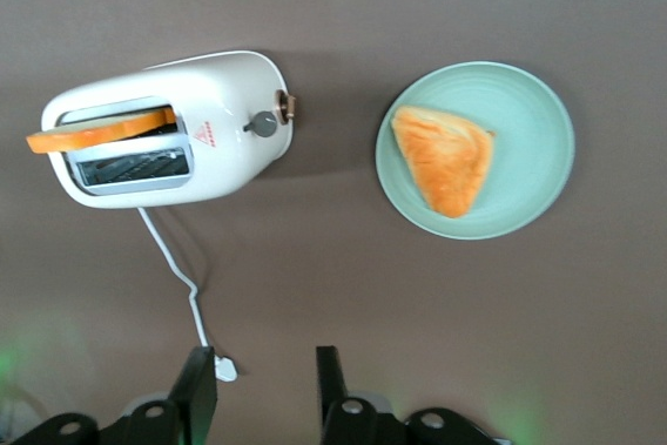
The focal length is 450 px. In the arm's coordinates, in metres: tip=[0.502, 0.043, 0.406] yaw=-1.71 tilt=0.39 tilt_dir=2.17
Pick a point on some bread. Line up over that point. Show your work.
Bread: pixel (446, 149)
Where the gripper would land: (390, 122)
Error right in the picture: about 0.061 m
Error up in the picture: about -0.022 m
Picture right, in the arm's axes = (cos(yaw), sin(yaw)) = (cos(-1.71), sin(-1.71)) = (-0.139, -0.990)
Picture up, in the arm's axes = (-sin(yaw), cos(yaw)) = (0.990, -0.139)
Move = error right * picture right + error up * picture up = 0.061 * (-0.139, -0.990) + (-0.022) * (0.990, -0.139) = (-0.030, -0.057) m
New position = tip + move = (0.502, 0.043) + (-0.030, -0.057) = (0.472, -0.014) m
Distance to move = sqrt((-0.030)^2 + (-0.057)^2) = 0.064 m
Lined up to begin with (within 0.02 m)? 0.064 >= 0.02, so no
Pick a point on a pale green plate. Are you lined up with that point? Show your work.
Pale green plate: pixel (496, 95)
Where the gripper would land: (390, 122)
Error right in the picture: about 0.106 m
Error up in the picture: about 0.029 m
Picture right, in the arm's axes = (cos(yaw), sin(yaw)) = (cos(-1.71), sin(-1.71)) = (-0.139, -0.990)
Picture up, in the arm's axes = (-sin(yaw), cos(yaw)) = (0.990, -0.139)
Move = error right * picture right + error up * picture up = 0.106 * (-0.139, -0.990) + 0.029 * (0.990, -0.139) = (0.014, -0.109) m
New position = tip + move = (0.502, 0.043) + (0.014, -0.109) = (0.516, -0.066) m
Distance to move = sqrt(0.014^2 + (-0.109)^2) = 0.110 m
Lined up (within 0.02 m)? 0.110 >= 0.02, so no
